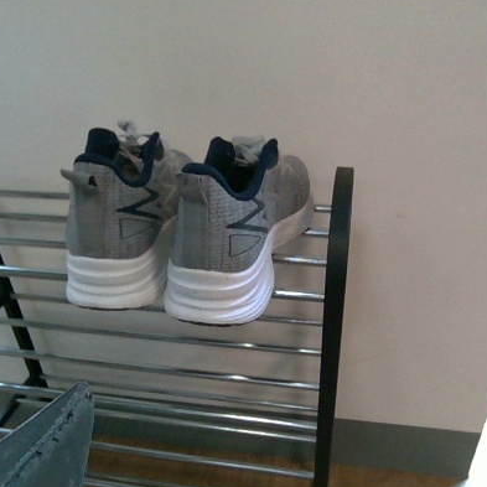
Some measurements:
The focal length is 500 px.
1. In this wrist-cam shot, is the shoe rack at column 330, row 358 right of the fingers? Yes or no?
yes
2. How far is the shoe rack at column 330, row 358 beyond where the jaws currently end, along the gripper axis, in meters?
0.282
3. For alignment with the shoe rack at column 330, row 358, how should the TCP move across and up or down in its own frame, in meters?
0.057 to the right, then 0.209 down
